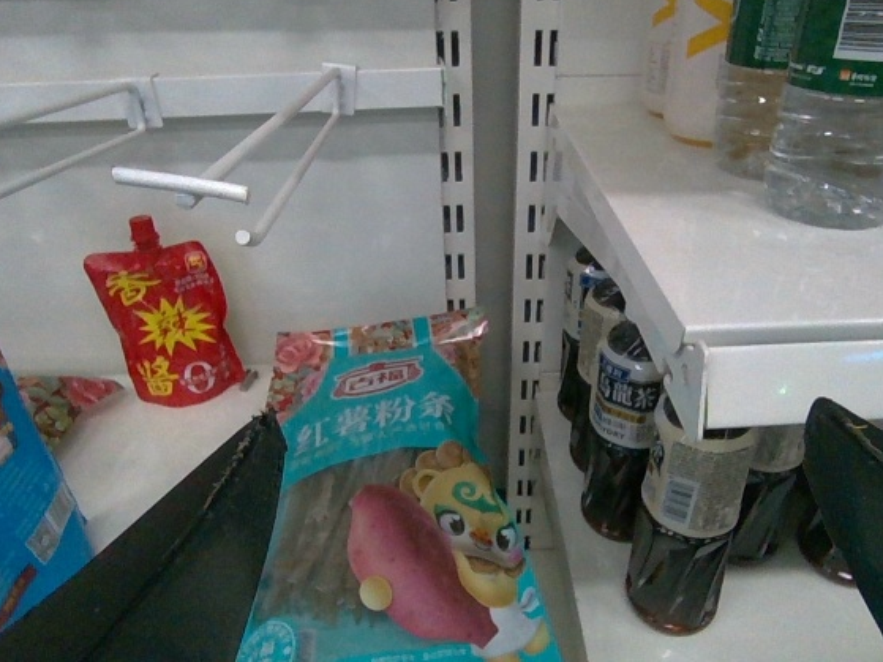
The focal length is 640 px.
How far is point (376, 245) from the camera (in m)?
0.580
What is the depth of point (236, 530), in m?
0.082
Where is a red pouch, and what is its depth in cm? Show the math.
Location: (171, 321)
Endpoints: (115, 332), (221, 286)
Span in pixels = √((221 − 115)² + (332 − 286)²) = 116 px
Physical span ≈ 9.4 cm
Depth = focal length × physical span / span in pixels = 640 × 9.4 / 116 = 51.9 cm
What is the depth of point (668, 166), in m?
0.392
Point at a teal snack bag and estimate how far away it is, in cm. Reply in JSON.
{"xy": [398, 522], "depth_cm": 39.2}
